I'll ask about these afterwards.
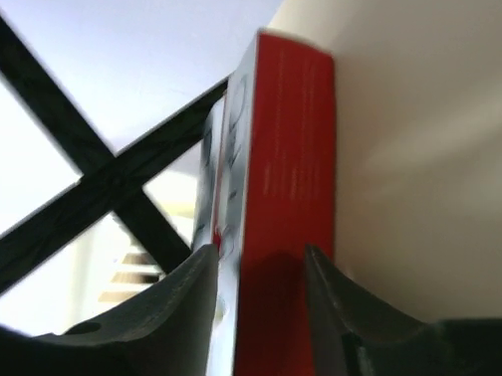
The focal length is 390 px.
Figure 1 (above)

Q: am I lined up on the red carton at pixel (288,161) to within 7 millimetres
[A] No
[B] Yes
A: [A]
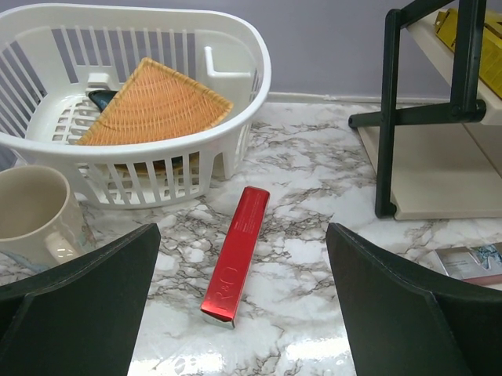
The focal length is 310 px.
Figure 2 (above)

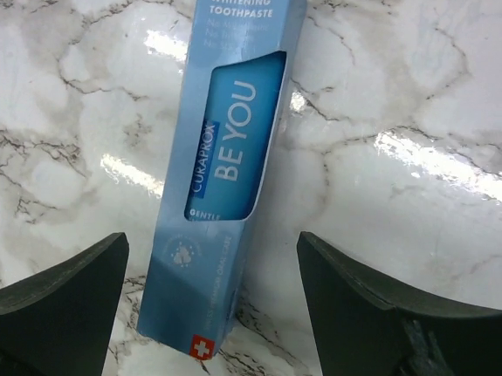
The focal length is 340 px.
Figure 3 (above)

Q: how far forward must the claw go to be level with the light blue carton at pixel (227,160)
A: 11 millimetres
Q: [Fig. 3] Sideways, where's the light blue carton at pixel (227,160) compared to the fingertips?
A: 7 millimetres right
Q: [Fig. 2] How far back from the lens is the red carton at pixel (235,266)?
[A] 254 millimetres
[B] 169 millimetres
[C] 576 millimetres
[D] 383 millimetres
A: [D]
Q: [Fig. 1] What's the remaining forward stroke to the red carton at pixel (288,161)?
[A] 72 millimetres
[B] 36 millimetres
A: [B]
